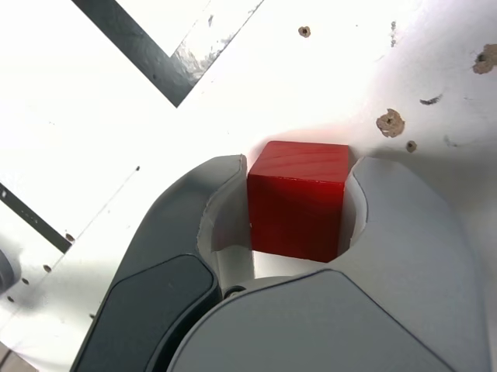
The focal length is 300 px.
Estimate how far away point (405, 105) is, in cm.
13.1
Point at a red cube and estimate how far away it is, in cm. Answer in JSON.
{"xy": [300, 198], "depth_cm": 11.8}
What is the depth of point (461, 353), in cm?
4.8
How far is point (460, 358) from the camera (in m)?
0.048
